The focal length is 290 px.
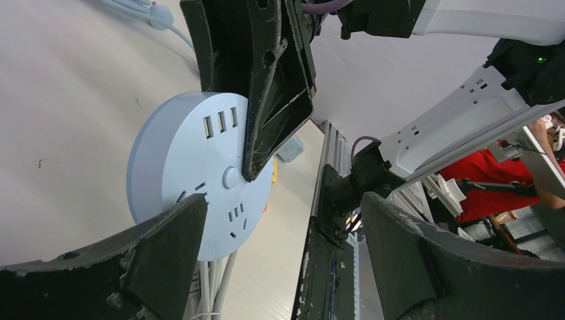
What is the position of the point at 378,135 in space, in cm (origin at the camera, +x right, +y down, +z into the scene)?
(25.9, -7.4, 81.9)

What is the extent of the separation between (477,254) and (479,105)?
0.393 metres

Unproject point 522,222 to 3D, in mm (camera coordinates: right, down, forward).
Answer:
(2382, 621, 2889)

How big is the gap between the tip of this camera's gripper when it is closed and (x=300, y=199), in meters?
0.362

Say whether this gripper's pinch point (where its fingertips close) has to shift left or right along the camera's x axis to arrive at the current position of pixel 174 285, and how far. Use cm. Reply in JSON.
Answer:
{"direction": "left", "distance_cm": 4.0}

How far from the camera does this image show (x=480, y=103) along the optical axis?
382 millimetres

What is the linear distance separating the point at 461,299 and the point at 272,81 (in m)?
0.167

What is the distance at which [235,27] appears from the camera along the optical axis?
0.671ft

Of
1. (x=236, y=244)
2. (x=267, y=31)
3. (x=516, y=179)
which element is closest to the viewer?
(x=267, y=31)

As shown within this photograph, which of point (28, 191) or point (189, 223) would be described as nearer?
point (189, 223)

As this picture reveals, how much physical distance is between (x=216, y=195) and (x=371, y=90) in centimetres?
66.5

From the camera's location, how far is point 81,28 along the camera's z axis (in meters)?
0.351

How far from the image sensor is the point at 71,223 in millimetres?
237

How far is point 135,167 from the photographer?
0.146m

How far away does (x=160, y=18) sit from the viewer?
43.9 cm

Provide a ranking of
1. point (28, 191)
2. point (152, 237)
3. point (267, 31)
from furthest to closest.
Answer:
point (28, 191) → point (267, 31) → point (152, 237)

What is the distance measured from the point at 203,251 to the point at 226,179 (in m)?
0.045

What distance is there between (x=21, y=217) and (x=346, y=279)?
0.421 m

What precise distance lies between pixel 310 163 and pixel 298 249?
221 mm

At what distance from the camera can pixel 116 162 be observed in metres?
0.293

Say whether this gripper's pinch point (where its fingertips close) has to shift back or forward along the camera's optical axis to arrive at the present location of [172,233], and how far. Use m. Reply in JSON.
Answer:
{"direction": "back", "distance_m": 0.045}

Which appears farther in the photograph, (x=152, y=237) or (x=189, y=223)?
(x=189, y=223)

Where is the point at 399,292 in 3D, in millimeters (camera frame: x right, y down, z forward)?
(39, 45, 99)

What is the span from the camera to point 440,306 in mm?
73

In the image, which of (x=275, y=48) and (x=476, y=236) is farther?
(x=476, y=236)

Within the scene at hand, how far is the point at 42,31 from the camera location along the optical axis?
0.311 metres

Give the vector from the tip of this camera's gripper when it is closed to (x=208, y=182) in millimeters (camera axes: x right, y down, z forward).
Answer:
(-44, -6, 19)
